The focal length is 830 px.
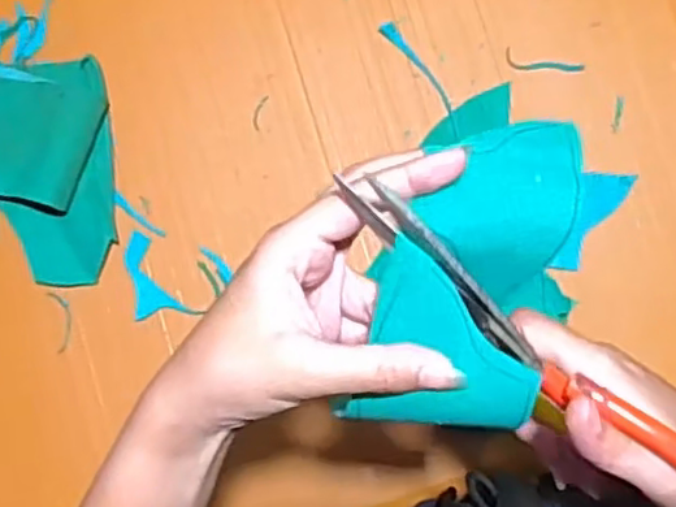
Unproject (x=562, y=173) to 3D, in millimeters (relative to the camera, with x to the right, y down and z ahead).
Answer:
(85, -30, 312)

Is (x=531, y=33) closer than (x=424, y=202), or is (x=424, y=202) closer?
(x=424, y=202)

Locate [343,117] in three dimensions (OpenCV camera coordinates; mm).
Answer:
(4, -99, 602)

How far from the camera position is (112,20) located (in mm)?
623

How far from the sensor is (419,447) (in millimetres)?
554

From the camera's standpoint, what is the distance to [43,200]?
583mm

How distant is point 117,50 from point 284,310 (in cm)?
38.6

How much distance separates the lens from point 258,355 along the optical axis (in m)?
0.30

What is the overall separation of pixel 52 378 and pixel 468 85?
1.190 ft

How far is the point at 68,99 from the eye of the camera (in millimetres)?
602

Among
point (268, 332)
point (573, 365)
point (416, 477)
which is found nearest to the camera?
point (268, 332)

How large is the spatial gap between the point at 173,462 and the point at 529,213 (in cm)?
16.6

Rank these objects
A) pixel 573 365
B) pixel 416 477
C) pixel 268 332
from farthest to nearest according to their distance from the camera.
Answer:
pixel 416 477, pixel 573 365, pixel 268 332

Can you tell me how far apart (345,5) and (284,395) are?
0.39 metres

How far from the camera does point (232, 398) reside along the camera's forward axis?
0.980 ft

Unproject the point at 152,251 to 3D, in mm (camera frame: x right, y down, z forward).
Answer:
(-134, -1, 595)

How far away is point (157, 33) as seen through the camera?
0.62 meters

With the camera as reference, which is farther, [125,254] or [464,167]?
[125,254]

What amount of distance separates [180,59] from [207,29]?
31 millimetres

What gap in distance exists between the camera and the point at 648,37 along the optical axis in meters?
0.59

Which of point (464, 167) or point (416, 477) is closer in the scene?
point (464, 167)

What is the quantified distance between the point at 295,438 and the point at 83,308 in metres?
0.18

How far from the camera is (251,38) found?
0.61 metres
